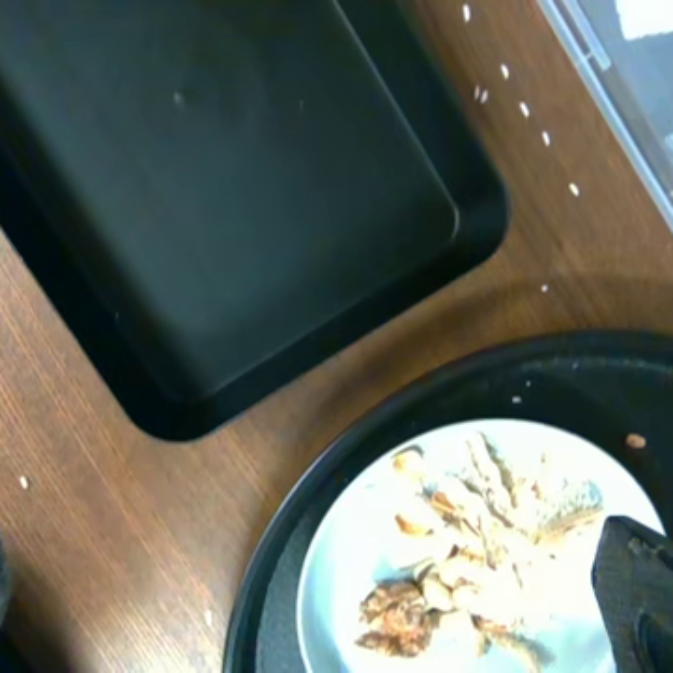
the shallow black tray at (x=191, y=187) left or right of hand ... Left.
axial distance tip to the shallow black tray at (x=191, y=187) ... 8.6 inches.
